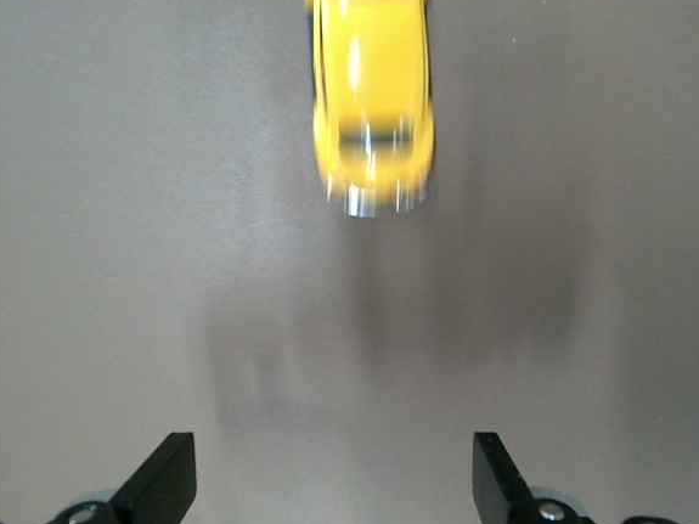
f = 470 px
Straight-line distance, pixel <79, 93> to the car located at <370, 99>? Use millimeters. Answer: 119 mm.
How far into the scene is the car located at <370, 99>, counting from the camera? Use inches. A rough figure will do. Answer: 6 in.
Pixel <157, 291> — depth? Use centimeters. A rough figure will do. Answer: 20 cm.
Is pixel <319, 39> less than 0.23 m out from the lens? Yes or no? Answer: Yes.
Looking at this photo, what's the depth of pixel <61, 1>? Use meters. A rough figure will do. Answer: 0.19 m.
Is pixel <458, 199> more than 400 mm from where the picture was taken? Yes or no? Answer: No.
